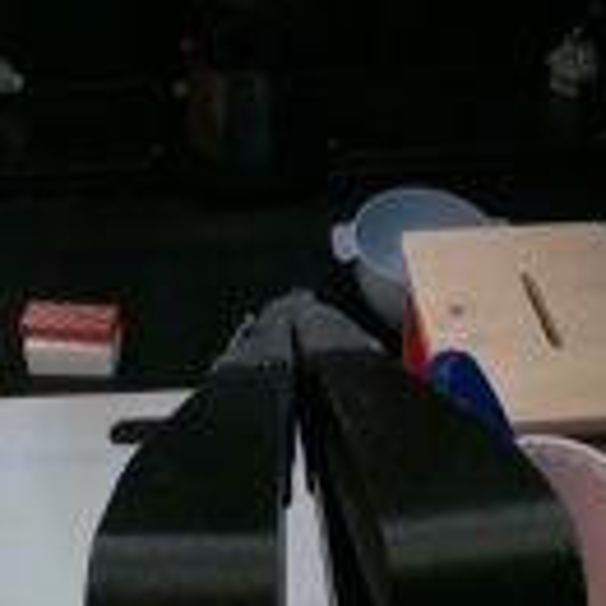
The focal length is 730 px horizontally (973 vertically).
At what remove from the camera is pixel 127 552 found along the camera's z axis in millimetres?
73

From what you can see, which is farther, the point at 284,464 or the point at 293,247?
the point at 293,247

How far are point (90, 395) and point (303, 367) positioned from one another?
48.0cm

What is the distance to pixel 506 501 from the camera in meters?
0.079

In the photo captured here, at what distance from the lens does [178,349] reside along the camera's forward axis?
60.8cm

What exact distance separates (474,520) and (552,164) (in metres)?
0.815

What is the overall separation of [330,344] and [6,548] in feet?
1.375

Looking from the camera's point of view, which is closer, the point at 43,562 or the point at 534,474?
the point at 534,474

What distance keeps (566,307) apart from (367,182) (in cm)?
36.0

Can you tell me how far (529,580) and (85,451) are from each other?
495 mm

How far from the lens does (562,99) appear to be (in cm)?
94.7

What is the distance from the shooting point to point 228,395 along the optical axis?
10.2 cm

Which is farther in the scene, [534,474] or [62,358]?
[62,358]

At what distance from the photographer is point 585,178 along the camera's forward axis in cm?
82.6

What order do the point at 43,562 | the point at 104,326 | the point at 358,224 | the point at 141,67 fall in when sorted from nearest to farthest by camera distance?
the point at 43,562, the point at 104,326, the point at 358,224, the point at 141,67

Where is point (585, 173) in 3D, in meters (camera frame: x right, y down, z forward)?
(0.320, -0.111, 0.835)

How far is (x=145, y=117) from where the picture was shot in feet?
2.890

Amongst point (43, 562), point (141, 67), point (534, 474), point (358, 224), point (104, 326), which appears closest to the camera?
point (534, 474)

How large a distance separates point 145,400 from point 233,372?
0.476 metres

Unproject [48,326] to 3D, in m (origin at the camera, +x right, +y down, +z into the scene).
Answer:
(-0.206, 0.014, 0.574)

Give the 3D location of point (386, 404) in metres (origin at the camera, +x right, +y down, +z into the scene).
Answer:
(0.011, 0.010, 0.099)

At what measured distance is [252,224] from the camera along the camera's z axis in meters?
0.745

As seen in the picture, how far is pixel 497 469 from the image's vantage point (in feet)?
0.275
